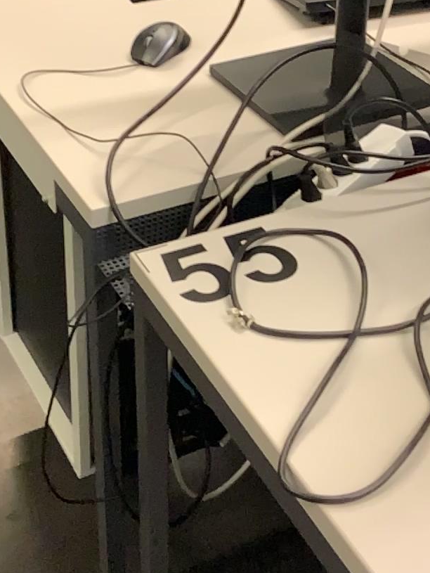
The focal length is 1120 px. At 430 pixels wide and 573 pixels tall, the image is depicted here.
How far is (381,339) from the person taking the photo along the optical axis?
1.11 meters

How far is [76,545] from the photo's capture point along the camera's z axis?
1836 mm

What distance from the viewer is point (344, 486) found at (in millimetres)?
966

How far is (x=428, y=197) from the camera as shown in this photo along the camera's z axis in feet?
4.33

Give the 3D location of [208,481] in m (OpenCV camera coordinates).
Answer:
(-0.01, 0.28, 1.64)

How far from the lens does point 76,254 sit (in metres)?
1.52

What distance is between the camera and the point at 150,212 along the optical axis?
132 centimetres

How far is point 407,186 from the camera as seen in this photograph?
1344 millimetres

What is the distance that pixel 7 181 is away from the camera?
67.5 inches

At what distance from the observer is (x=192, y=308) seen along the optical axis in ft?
3.76

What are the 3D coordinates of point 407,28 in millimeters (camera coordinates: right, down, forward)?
(303, -403, 1715)
